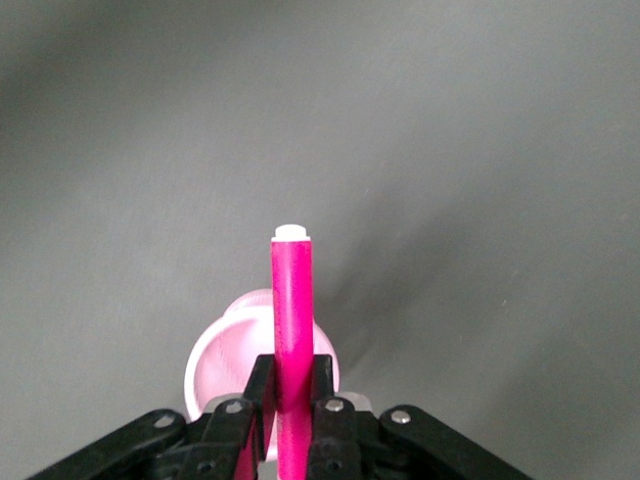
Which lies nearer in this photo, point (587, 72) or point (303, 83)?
point (303, 83)

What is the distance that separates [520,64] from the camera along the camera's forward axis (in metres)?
0.347

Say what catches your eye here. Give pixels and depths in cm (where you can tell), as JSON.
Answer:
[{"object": "cup", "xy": [222, 352]}, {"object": "marker", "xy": [293, 302], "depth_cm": 14.6}]

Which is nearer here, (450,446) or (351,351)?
(450,446)

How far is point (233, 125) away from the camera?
1.054 ft

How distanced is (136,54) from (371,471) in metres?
0.334

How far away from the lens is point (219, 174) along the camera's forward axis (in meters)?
0.320

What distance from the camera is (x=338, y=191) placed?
1.085 feet

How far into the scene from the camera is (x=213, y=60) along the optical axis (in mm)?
319

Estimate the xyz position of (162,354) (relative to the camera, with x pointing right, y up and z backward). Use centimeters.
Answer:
(-12.7, -9.3, -31.6)

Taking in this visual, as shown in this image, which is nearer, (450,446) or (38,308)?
(450,446)

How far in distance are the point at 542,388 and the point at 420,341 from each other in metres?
0.123

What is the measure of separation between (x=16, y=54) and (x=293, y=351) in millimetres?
328

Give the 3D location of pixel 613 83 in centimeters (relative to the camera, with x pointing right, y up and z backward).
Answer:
(26.5, 14.2, -35.7)

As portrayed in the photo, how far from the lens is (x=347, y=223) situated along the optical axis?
33.2 cm

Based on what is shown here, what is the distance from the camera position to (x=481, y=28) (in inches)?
13.51

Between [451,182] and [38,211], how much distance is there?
33.5cm

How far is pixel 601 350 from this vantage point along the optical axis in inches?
14.07
